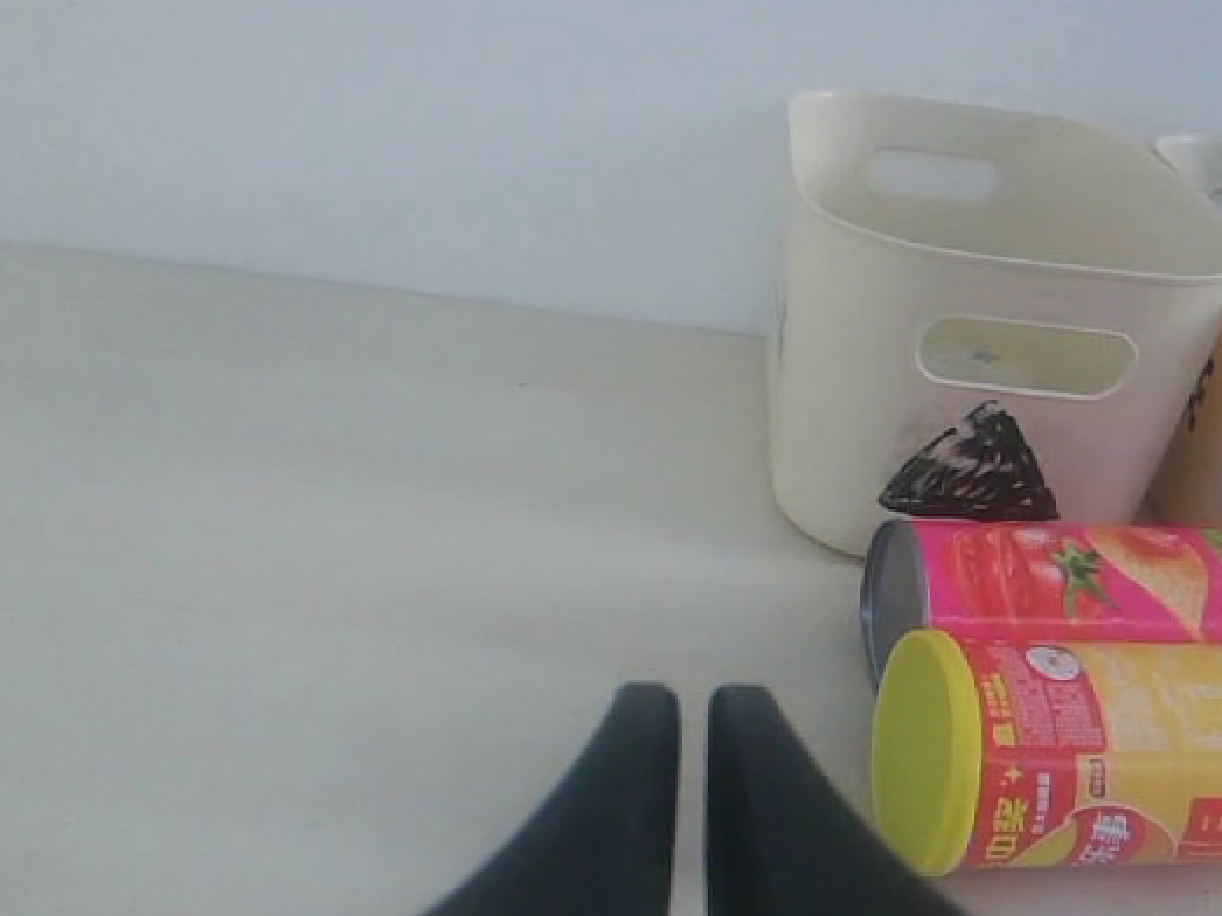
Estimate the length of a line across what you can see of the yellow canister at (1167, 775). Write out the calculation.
Real span: about 5.9 cm
Edges: (1167, 648), (1167, 861)
Span in pixels = 861 - 648 = 213 px
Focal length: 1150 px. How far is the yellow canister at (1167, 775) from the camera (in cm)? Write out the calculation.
Depth = focal length * real span / span in pixels = 1150 * 5.9 / 213 = 31.9 cm
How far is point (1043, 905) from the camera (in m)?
0.34
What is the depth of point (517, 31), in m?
0.58
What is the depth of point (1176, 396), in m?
0.45
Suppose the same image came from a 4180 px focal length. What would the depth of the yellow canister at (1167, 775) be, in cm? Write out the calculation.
Depth = focal length * real span / span in pixels = 4180 * 5.9 / 213 = 115.8 cm
